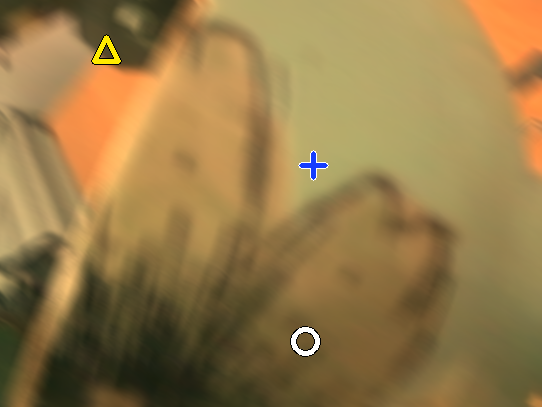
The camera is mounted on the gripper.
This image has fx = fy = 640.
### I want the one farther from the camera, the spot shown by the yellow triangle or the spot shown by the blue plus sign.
the spot shown by the yellow triangle

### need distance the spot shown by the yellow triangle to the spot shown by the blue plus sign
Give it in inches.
roughly 4.8 inches

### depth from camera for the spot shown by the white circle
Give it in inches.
roughly 2.8 inches

